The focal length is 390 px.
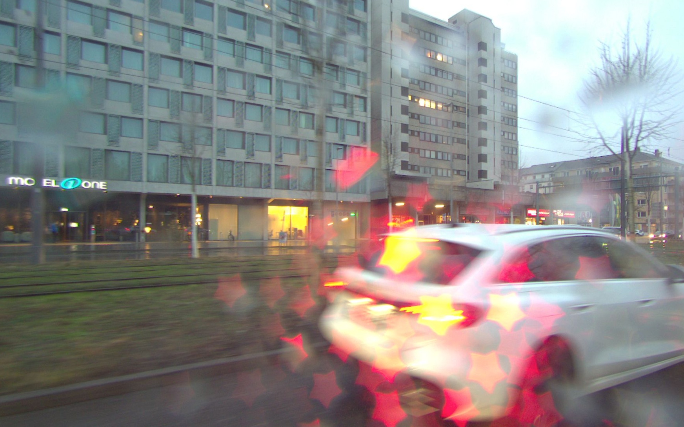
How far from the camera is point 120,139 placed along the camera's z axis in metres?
32.3

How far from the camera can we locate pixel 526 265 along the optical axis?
2798 mm

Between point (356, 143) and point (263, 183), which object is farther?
point (356, 143)

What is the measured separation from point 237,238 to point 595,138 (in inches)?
1219

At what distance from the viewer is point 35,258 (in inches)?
506

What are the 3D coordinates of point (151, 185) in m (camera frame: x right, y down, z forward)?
(-16.39, -2.33, 33.25)

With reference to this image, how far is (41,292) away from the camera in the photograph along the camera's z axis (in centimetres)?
690

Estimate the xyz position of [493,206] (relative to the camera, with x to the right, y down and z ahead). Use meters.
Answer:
(22.30, -1.02, 56.74)

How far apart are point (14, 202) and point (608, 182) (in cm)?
9271

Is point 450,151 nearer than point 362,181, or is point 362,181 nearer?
point 362,181

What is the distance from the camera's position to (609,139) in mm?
11676

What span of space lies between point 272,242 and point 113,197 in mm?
14573

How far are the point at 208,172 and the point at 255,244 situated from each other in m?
8.93

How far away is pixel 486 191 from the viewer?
53.4 metres

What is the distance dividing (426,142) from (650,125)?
56.0 metres

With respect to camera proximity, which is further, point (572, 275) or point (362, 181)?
point (362, 181)

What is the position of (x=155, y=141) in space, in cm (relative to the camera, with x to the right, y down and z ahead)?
(-1627, -602, 3381)

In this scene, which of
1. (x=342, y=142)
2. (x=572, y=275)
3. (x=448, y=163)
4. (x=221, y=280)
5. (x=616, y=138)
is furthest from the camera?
(x=448, y=163)

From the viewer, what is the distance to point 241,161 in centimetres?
3751

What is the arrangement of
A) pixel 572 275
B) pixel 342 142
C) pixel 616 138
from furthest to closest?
pixel 342 142 → pixel 616 138 → pixel 572 275

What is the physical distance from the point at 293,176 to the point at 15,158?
2237 centimetres

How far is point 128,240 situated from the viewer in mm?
32633

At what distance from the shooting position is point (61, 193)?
1258 inches
